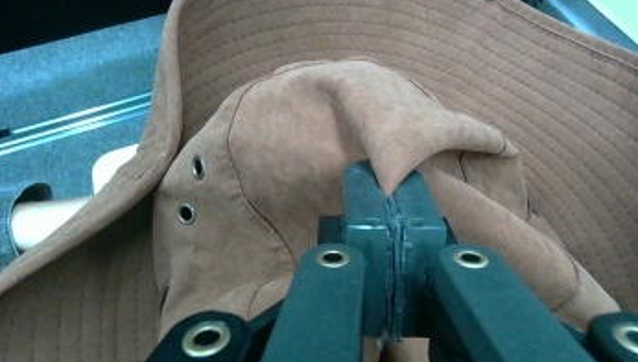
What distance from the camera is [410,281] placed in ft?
0.266

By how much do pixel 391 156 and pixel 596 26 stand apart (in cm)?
157.2

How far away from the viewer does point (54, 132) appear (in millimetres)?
1205

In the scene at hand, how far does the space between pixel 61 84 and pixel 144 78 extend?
0.841 feet

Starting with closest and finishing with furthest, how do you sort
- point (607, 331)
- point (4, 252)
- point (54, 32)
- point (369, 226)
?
point (607, 331) < point (369, 226) < point (4, 252) < point (54, 32)

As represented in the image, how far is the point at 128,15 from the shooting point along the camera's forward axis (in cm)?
125.5

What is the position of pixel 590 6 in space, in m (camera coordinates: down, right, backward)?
(-0.582, 0.908, -1.259)

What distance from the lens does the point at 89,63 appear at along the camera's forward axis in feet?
4.378

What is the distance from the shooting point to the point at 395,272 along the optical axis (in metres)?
0.082

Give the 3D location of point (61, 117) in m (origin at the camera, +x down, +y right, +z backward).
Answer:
(-0.191, -0.768, -1.233)

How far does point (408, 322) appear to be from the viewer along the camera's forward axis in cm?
8.3

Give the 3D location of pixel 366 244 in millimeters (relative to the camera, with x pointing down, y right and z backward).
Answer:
(13, 10, -80)

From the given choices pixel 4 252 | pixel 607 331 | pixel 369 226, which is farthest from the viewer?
pixel 4 252

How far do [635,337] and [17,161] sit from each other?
1.415m

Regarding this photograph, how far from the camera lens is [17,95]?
4.198 feet

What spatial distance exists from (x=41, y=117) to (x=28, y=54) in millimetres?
293

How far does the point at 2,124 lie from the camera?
122.2cm

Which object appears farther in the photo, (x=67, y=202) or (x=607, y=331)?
(x=67, y=202)

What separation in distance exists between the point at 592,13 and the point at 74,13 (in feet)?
5.348

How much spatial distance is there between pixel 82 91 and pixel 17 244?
1.123m

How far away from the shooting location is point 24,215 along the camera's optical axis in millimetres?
335

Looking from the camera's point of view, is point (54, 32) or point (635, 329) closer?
point (635, 329)
